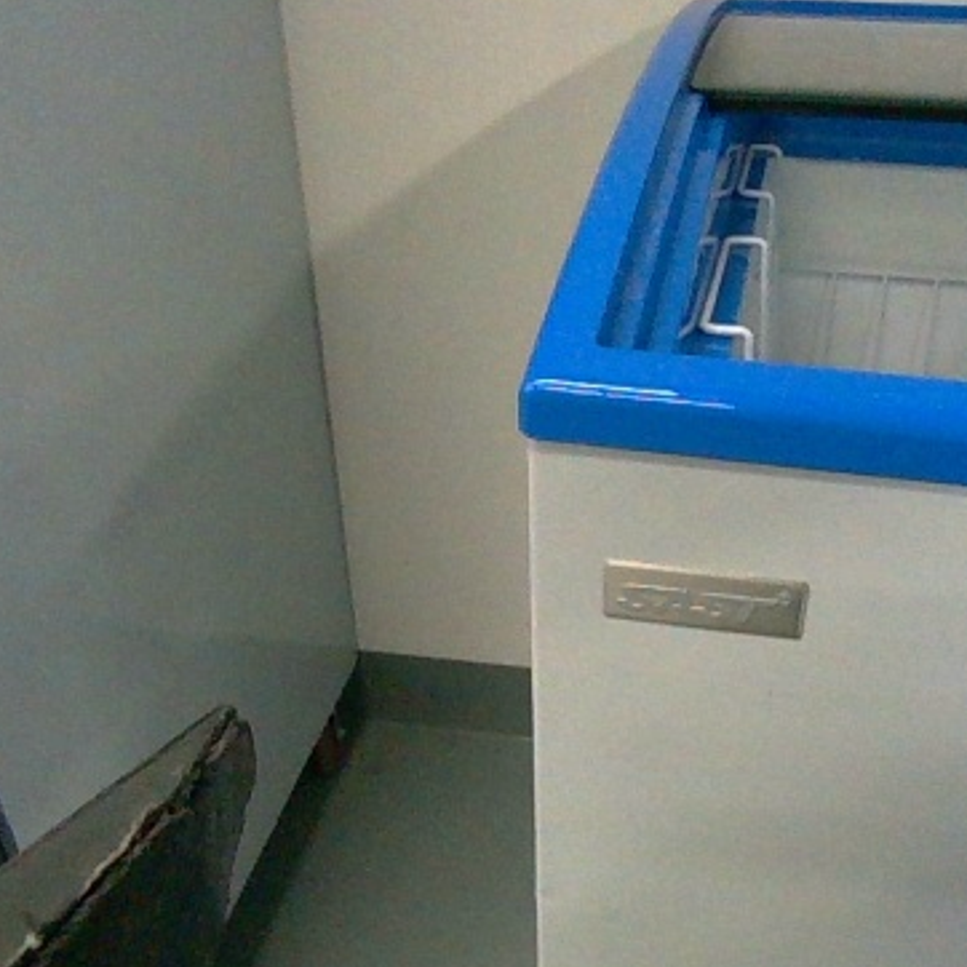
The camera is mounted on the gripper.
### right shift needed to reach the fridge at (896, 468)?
Yes

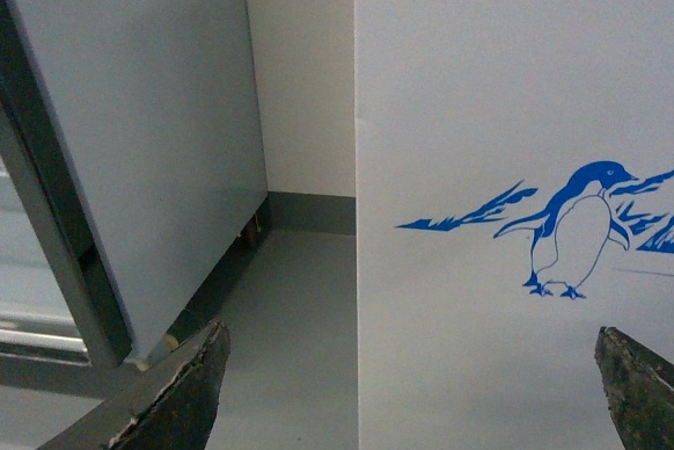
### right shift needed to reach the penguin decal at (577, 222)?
Yes

